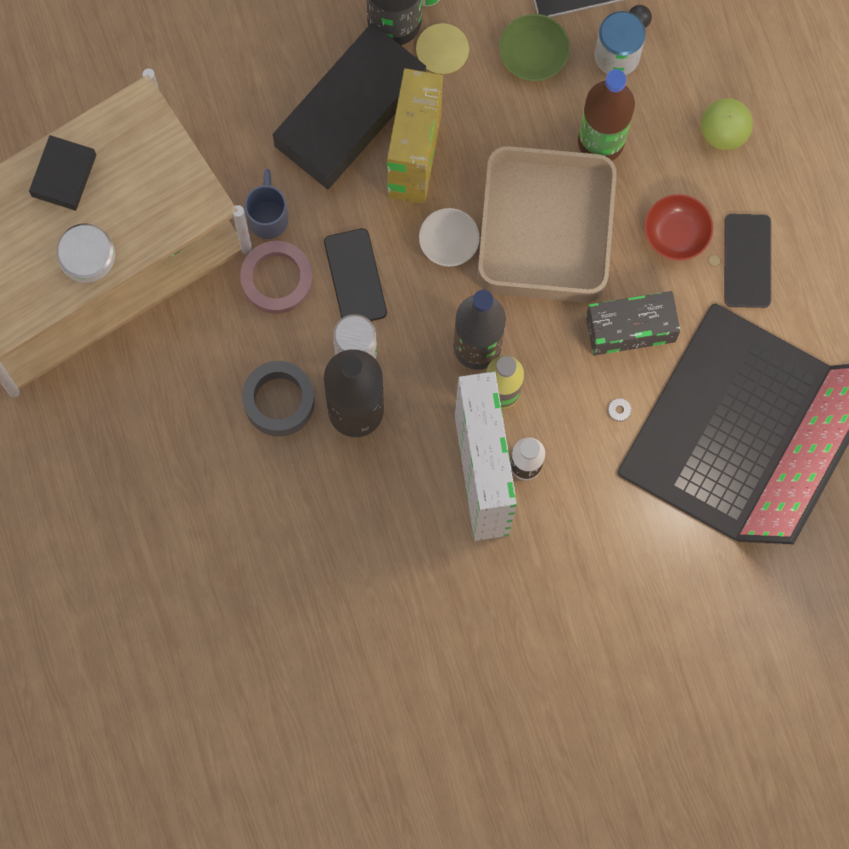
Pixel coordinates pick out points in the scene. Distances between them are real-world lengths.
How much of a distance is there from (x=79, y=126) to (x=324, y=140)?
1.311 feet

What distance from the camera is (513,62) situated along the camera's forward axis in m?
4.20

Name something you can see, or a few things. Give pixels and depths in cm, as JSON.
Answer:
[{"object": "bowl", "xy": [534, 47], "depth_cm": 421.2}, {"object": "can", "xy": [355, 334], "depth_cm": 399.2}]

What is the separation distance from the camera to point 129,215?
3.93 meters

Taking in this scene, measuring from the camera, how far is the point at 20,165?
3942 millimetres

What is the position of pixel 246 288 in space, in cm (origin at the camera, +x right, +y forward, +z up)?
(-28.1, 410.7, 21.5)

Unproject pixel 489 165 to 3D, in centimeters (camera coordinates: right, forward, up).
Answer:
(10.3, 411.3, 41.0)

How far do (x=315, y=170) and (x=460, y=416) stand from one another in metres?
0.49

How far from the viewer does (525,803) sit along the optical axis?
3.97 m

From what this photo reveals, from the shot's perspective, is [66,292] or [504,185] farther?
[504,185]

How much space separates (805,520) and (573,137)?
2.489 feet

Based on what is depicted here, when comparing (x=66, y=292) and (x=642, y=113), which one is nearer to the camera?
(x=66, y=292)

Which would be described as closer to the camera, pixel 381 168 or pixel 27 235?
pixel 27 235

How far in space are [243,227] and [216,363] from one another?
0.24m

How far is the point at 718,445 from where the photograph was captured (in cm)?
407.4

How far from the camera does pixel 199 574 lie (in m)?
4.04

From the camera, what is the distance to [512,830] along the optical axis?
13.007ft

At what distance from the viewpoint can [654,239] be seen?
4140mm
